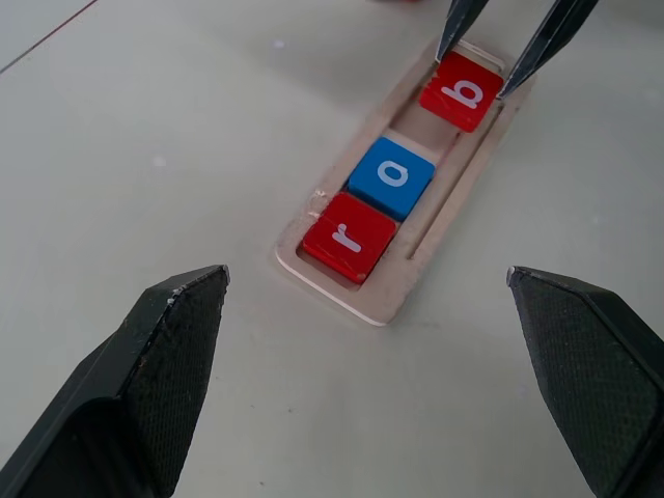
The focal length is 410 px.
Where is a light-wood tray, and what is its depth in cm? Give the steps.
Pixel: (460, 155)
Endpoints: (351, 142), (460, 207)
Size in the image = sqrt((460 - 351)**2 + (207 - 142)**2) = 127 px
Actual size ~ 5.9 cm
Depth = focal length * actual size / size in the image = 410 * 5.9 / 127 = 19.0 cm
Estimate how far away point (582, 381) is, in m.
0.07
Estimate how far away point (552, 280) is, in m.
0.09
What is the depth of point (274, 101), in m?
0.20
